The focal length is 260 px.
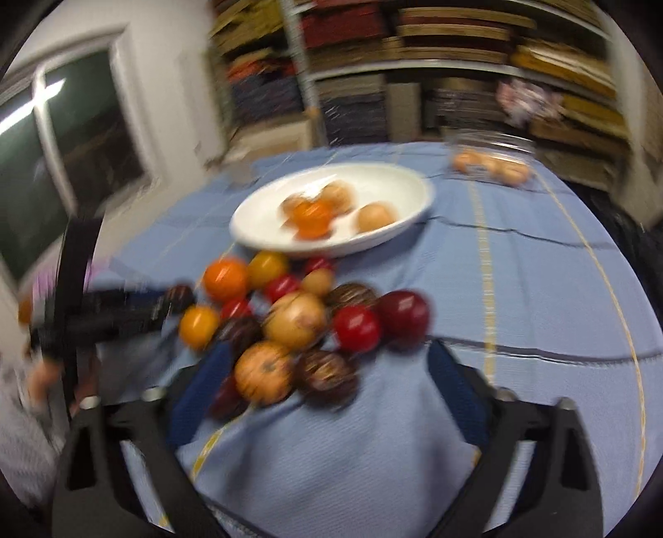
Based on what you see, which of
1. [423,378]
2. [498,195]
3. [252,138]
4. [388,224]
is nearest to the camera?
[423,378]

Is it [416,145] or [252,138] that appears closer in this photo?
[416,145]

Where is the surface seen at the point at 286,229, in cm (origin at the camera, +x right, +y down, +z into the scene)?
(-5.3, -5.5, 31.7)

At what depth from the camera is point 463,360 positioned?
0.151 m

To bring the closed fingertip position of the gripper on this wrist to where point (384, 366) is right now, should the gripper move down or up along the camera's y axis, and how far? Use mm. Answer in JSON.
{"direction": "down", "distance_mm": 28}

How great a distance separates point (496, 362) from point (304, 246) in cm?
18.2

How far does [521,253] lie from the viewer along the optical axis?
0.214m

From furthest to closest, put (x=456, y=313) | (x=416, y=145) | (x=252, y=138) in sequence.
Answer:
1. (x=252, y=138)
2. (x=416, y=145)
3. (x=456, y=313)

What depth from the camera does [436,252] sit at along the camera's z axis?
242mm

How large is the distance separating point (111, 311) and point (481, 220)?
15.47 inches

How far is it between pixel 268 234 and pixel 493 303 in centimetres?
26.3

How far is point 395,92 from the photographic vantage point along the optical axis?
3.508 feet

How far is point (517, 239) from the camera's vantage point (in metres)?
0.232

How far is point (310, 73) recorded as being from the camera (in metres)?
1.112

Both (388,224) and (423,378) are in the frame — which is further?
(388,224)

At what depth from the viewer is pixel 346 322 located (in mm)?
155

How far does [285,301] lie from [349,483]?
130 millimetres

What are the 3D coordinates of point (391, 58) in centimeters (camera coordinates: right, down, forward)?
(32.2, -107.7, 91.4)

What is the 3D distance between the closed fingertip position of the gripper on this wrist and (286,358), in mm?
45

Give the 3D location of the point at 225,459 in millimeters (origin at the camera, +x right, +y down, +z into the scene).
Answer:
(-66, 122, 122)

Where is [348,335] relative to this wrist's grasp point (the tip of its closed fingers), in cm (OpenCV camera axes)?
(1.2, 0.2, 2.3)

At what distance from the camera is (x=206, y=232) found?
0.390 m

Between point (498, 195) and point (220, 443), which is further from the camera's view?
point (498, 195)

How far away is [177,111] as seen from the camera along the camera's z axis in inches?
44.18

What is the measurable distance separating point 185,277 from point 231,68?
1.797 metres

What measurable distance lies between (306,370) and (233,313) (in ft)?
0.277

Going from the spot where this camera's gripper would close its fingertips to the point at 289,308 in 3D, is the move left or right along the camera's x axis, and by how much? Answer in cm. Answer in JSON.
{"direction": "left", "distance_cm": 2.8}
